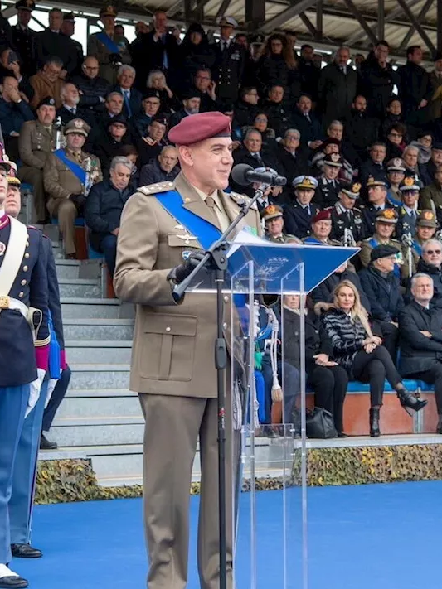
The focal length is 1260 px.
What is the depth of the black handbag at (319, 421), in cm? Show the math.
Endpoints: (305, 431), (337, 431)
Physical span ≈ 23.2 cm
Span in the image = 337 - 305 = 32 px
Distance from the camera = focal length × physical span / span in the image = 1260 × 23.2 / 32 = 913.5 cm
